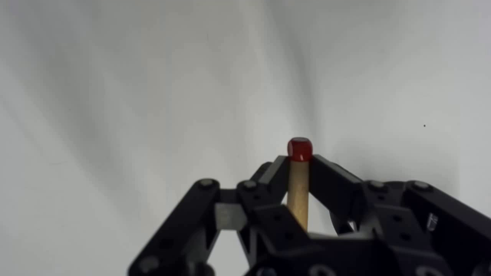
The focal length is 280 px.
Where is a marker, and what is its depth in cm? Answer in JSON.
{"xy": [297, 188], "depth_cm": 16.2}
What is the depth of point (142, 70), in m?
0.27
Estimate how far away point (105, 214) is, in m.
0.38
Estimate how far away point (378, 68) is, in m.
0.24
